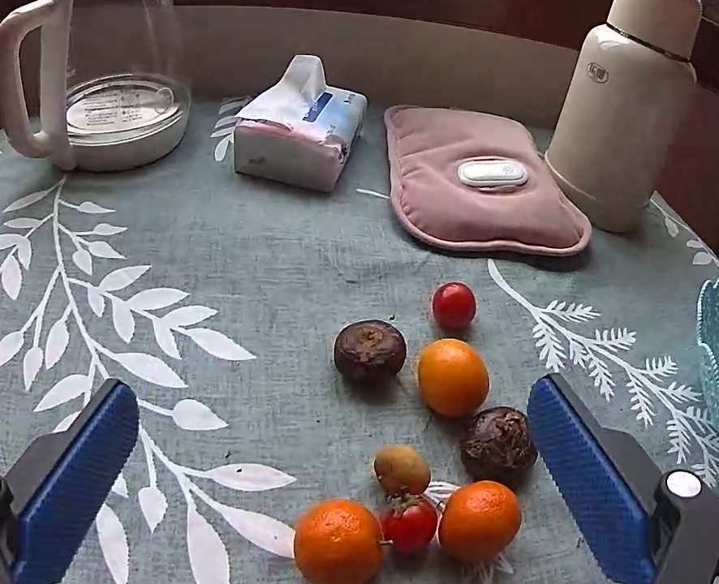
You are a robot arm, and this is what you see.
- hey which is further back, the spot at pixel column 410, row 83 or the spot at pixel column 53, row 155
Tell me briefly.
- Farther: the spot at pixel column 410, row 83
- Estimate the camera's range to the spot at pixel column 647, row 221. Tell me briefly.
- Approximately 0.474 meters.
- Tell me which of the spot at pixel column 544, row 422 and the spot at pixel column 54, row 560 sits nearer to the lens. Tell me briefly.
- The closer one is the spot at pixel column 54, row 560.
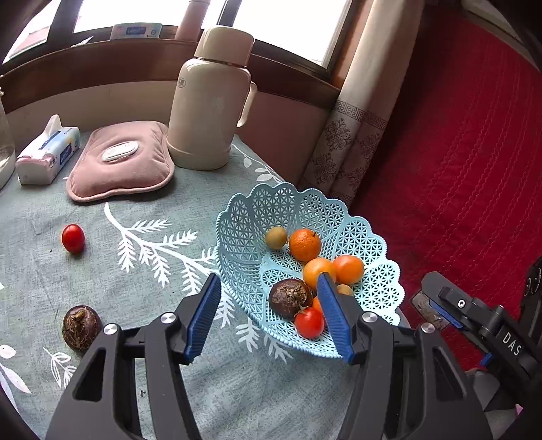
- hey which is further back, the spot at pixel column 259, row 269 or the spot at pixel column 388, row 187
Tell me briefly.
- Farther: the spot at pixel column 388, row 187
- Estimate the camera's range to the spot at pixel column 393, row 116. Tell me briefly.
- Approximately 0.772 meters.
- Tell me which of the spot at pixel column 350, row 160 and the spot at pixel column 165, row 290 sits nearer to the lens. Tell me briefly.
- The closer one is the spot at pixel column 165, row 290.
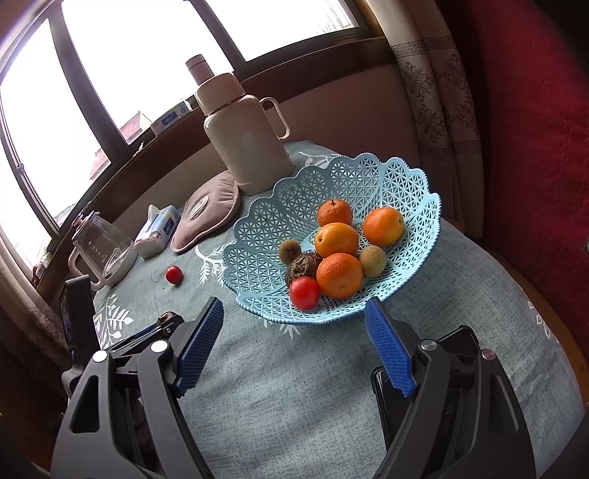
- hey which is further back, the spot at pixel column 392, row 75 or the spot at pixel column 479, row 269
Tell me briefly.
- Farther: the spot at pixel column 392, row 75
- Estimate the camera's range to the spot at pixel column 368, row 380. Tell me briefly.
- Approximately 0.134 meters.
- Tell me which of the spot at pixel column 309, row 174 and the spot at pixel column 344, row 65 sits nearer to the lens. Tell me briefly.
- The closer one is the spot at pixel column 309, row 174.
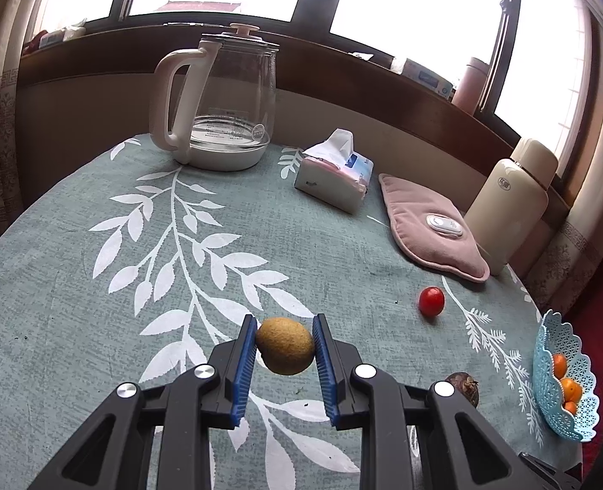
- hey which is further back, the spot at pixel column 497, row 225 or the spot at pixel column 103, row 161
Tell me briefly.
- Farther: the spot at pixel column 497, row 225
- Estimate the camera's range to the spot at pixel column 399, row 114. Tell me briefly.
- Approximately 0.478 meters.
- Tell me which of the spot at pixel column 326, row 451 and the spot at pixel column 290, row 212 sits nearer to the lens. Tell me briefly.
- The closer one is the spot at pixel column 326, row 451.
